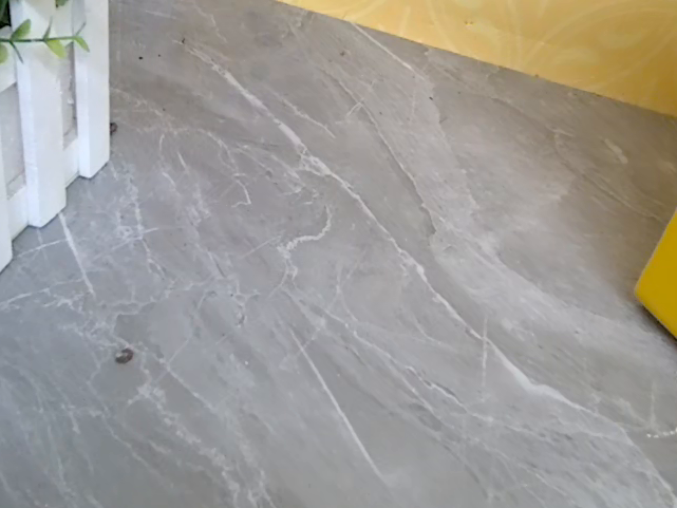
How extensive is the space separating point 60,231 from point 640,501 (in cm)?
24.2

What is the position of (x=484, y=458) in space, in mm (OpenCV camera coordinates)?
(51, 66, 263)

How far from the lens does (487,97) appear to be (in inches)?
18.04

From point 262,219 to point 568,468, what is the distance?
0.16 meters

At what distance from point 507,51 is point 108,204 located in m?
0.33

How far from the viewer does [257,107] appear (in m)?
0.40

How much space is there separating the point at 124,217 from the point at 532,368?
18.3 centimetres

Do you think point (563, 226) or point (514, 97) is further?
point (514, 97)

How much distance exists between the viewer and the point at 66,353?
0.26 meters

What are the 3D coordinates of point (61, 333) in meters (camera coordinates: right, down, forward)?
(-0.103, 0.026, 0.261)

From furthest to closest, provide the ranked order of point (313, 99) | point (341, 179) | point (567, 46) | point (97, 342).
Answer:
1. point (567, 46)
2. point (313, 99)
3. point (341, 179)
4. point (97, 342)

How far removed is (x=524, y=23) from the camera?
0.51 metres

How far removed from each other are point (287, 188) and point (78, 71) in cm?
11.3

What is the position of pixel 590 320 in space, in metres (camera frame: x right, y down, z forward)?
(0.111, 0.025, 0.325)

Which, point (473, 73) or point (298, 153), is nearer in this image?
point (298, 153)

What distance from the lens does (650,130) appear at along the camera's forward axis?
471 mm

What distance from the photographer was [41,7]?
0.779ft

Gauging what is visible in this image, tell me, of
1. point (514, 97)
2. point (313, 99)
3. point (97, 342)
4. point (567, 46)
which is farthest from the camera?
point (567, 46)

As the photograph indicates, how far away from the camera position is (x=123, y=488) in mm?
228

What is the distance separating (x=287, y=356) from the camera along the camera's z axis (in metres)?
0.28

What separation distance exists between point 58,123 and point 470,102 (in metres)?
0.26

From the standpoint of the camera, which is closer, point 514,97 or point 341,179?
point 341,179

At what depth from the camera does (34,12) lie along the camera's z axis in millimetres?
235
